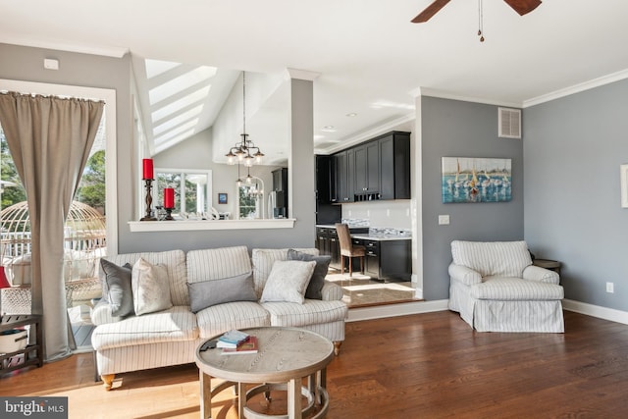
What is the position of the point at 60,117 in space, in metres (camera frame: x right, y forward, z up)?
(-2.15, 3.22, 0.78)

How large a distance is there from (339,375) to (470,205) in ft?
10.0

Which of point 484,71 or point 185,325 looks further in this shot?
point 484,71

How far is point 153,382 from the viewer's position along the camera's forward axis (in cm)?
276

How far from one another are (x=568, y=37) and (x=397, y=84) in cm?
171

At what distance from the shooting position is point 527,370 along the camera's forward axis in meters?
2.91

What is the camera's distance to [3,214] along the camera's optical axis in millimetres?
3217

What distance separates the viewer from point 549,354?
3223 millimetres

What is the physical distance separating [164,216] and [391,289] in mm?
3313

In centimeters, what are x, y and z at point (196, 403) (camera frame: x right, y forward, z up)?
(-76, 245, -125)

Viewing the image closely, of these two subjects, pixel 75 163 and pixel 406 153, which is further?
pixel 406 153

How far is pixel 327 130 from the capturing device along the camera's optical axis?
685cm

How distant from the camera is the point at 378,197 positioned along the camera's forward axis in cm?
651

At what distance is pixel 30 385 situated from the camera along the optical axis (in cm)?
269

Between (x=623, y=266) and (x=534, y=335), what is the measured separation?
1.40m

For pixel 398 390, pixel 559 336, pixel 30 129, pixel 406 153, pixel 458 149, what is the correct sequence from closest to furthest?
pixel 398 390 < pixel 30 129 < pixel 559 336 < pixel 458 149 < pixel 406 153

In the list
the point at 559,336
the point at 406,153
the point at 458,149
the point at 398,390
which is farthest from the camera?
the point at 406,153

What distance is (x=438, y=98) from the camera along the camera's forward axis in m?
4.76

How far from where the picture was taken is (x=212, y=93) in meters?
6.86

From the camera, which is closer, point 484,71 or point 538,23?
point 538,23

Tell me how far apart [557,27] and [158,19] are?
319 centimetres

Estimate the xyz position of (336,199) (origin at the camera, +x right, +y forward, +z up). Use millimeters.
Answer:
(480, 8258, 213)

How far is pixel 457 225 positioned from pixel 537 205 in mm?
1191
